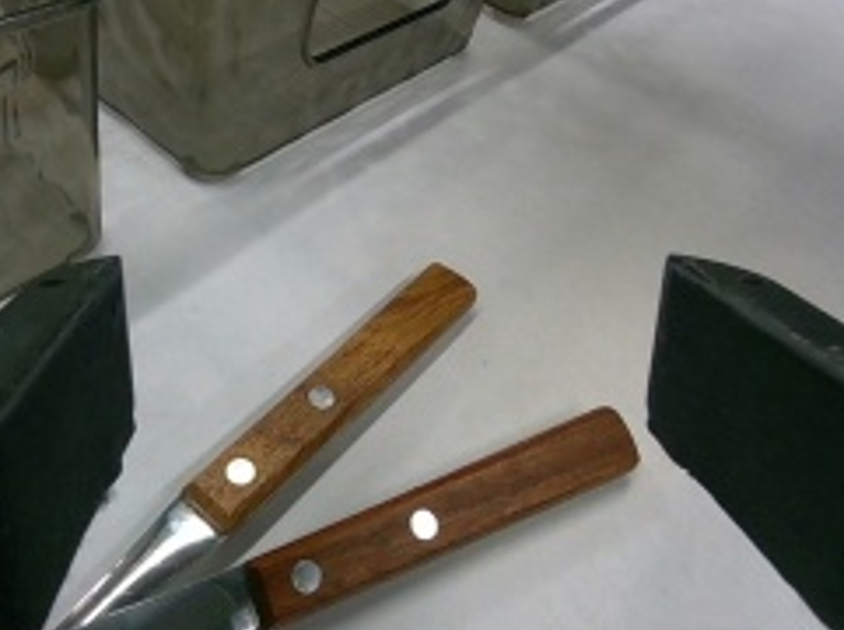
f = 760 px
[INFO] the wooden handle at (278,446) depth (inches): 6
